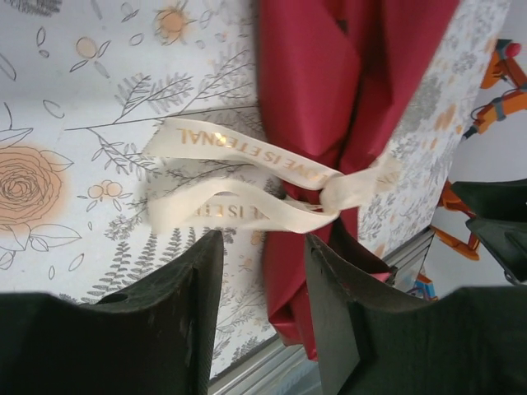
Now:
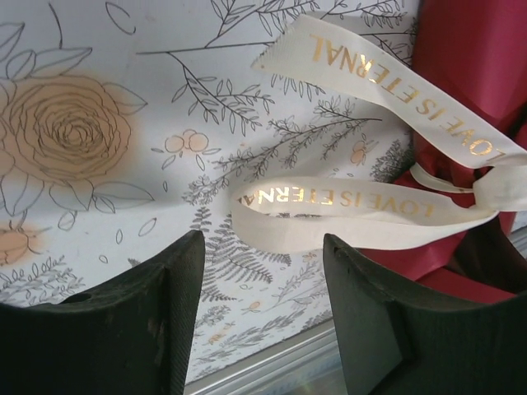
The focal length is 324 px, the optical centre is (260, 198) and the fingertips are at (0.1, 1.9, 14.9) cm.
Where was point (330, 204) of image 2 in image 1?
[221, 216]
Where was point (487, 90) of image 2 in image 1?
[306, 140]
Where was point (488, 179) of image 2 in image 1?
[324, 191]
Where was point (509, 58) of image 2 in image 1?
[311, 120]
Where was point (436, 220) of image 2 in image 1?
[300, 223]
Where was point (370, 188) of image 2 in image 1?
[248, 202]
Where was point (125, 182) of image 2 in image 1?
[57, 224]
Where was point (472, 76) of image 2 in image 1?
[294, 132]
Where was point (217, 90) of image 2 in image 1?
[125, 150]
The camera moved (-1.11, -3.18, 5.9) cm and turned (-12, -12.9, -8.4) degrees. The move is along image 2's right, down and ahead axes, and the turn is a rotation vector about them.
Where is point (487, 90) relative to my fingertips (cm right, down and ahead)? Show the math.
Same point in image 1: (306, 140)
Lens distortion: small
With the camera's turn undone = (306, 140) rotated by (12, 12.9, 8.4) degrees = (405, 74)
Shift in x = 405 - 487 = -82 px
Pixels from centre = 405 - 260 = 145 px
Depth = (focal length × move right - pixels from centre × move ahead) / shift = (324 × (-1.11) - 145 × 5.9) / (-82) = (-359.64 - 855.5) / (-82) = -1215.14 / (-82) = 14.8 cm
Right of the camera ≈ 10.5 cm
Down from the camera ≈ -5.0 cm
From the fingertips = (right, down, depth) - fingertips = (10.5, -5.0, 14.8) - (0.1, 1.9, 14.9) = (10.4, -6.9, -0.1) cm
Between the fingers? no
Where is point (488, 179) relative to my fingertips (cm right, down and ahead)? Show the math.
Same point in image 1: (324, 191)
Lens distortion: small
With the camera's turn undone = (324, 191) rotated by (12, 12.9, 8.4) degrees = (413, 135)
Shift in x = 413 - 488 = -75 px
Pixels from centre = 413 - 260 = 153 px
Depth = (focal length × move right - pixels from centre × move ahead) / shift = (324 × (-1.11) - 153 × 5.9) / (-75) = (-359.64 - 902.7) / (-75) = -1262.34 / (-75) = 16.8 cm
Right of the camera ≈ 12.0 cm
Down from the camera ≈ -1.0 cm
From the fingertips = (right, down, depth) - fingertips = (12.0, -1.0, 16.8) - (0.1, 1.9, 14.9) = (11.9, -2.9, 1.9) cm
Between the fingers? no
